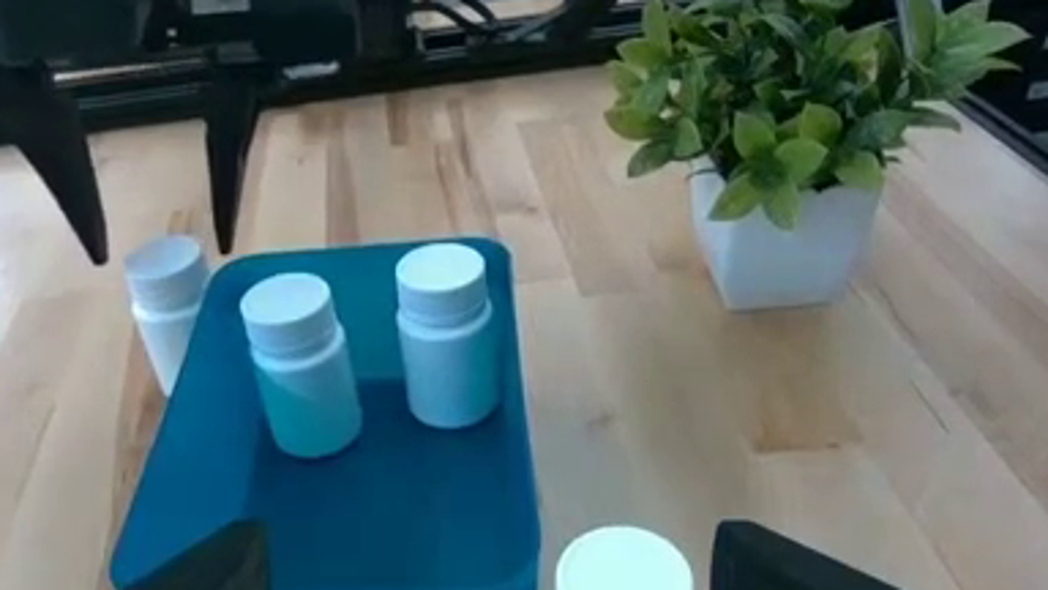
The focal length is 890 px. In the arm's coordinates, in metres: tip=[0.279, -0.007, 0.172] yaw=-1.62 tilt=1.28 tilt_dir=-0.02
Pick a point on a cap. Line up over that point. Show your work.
Cap: pixel (440, 271)
Going straight down, the gripper lands: below the picture
Error right in the picture ~ -0.010 m
Error up in the picture ~ 0.236 m
Picture right, in the arm's axes = (cos(yaw), sin(yaw)) = (cos(-1.62), sin(-1.62)) = (-0.049, -0.999)
Picture up, in the arm's axes = (-sin(yaw), cos(yaw)) = (0.999, -0.049)
Move = error right * picture right + error up * picture up = -0.010 * (-0.049, -0.999) + 0.236 * (0.999, -0.049) = (0.236, -0.002) m
Goal = tip + move = (0.279, -0.007) + (0.236, -0.002) = (0.515, -0.009) m
Length of the move = sqrt(0.236**2 + (-0.002)**2) = 0.236 m
Lined up before the move (within 0.02 m)? 0.236 >= 0.02, so no
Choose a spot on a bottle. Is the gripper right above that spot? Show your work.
Bottle: pixel (293, 329)
Going straight down, the gripper lands: below the picture
Error right in the picture ~ -0.066 m
Error up in the picture ~ 0.211 m
Picture right, in the arm's axes = (cos(yaw), sin(yaw)) = (cos(-1.62), sin(-1.62)) = (-0.049, -0.999)
Picture up, in the arm's axes = (-sin(yaw), cos(yaw)) = (0.999, -0.049)
Move = error right * picture right + error up * picture up = -0.066 * (-0.049, -0.999) + 0.211 * (0.999, -0.049) = (0.214, 0.056) m
Goal = tip + move = (0.279, -0.007) + (0.214, 0.056) = (0.493, 0.049) m
Length of the move = sqrt(0.214**2 + 0.056**2) = 0.221 m
Lined up (within 0.02 m)? 0.221 >= 0.02, so no
